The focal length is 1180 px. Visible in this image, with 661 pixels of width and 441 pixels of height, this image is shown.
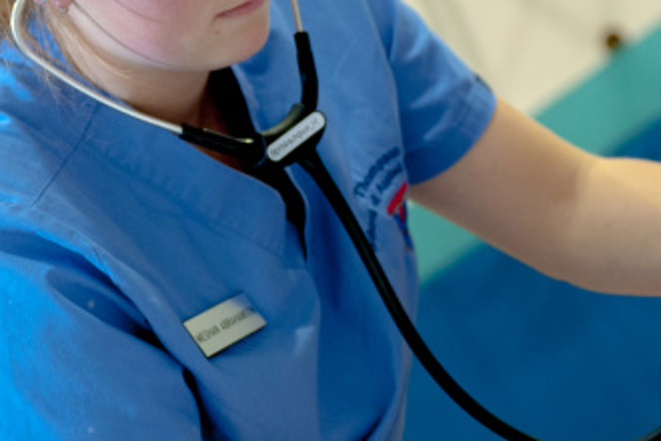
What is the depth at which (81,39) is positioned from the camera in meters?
1.00

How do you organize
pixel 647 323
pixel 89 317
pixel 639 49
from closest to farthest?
pixel 89 317 → pixel 647 323 → pixel 639 49

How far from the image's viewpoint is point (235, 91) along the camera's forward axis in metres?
1.13

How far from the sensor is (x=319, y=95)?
44.6 inches

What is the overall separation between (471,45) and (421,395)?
3.52 ft

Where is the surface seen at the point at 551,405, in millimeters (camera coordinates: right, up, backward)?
(403, -338, -2125)

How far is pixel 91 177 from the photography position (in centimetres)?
99

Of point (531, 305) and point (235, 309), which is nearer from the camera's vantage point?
point (235, 309)

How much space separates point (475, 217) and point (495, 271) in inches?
35.1

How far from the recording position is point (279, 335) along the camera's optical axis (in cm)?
100

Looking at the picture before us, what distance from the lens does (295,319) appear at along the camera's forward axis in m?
1.02

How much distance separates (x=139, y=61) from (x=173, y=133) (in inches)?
3.3

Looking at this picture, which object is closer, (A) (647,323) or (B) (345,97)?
(B) (345,97)

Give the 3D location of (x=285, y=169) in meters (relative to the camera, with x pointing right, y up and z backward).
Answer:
(-0.04, 0.05, -1.04)

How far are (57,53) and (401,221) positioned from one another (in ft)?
1.21

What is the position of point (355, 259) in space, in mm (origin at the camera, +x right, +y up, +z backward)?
(24, -36, -1083)

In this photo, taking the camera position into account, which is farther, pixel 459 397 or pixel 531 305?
pixel 531 305

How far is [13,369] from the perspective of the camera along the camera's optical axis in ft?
2.79

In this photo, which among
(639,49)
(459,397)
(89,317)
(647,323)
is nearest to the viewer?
(89,317)

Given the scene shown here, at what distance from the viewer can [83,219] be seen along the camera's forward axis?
927mm

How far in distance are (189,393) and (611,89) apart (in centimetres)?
177

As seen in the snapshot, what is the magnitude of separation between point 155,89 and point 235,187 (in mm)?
109

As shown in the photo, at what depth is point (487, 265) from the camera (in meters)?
2.14
